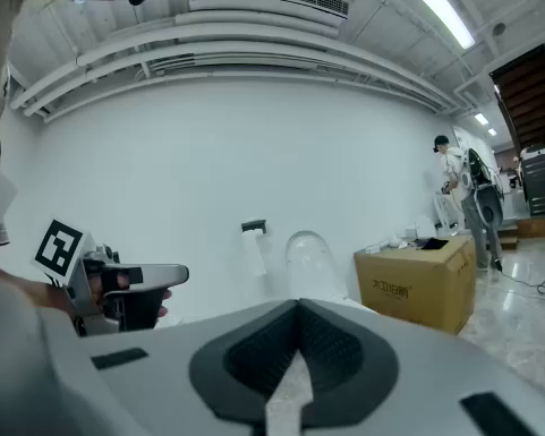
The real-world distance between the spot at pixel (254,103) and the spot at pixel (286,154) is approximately 57.1cm.
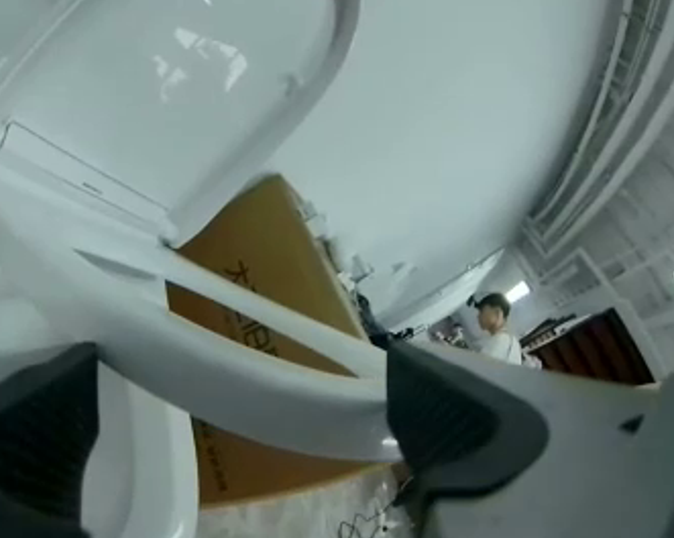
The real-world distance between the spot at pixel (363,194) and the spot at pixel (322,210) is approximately 18.4cm.
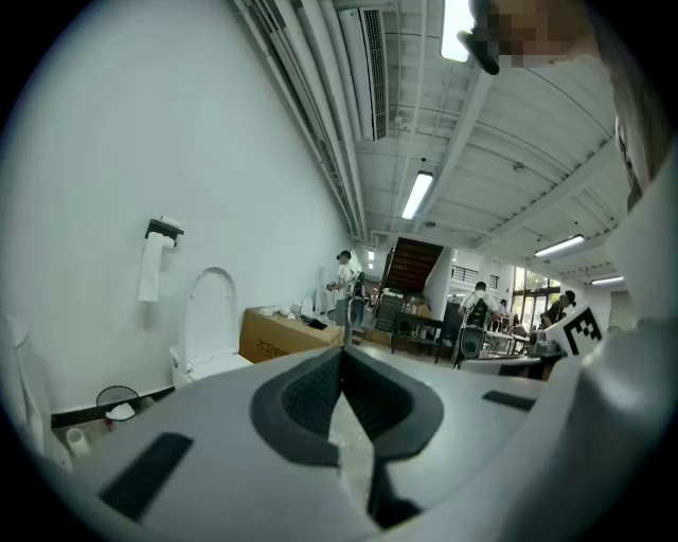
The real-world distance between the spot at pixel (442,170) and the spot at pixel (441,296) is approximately 306.1cm.
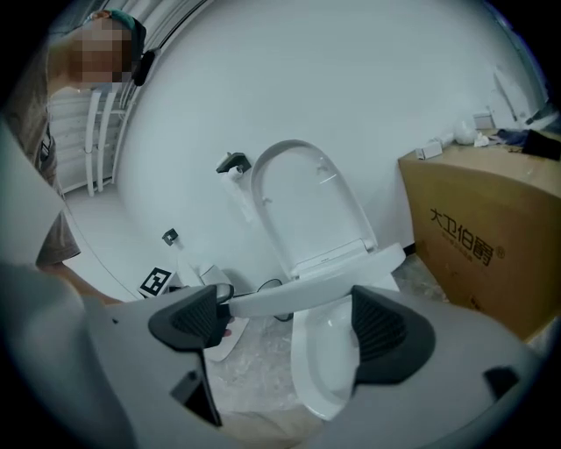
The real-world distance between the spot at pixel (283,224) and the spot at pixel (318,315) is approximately 39.5cm.
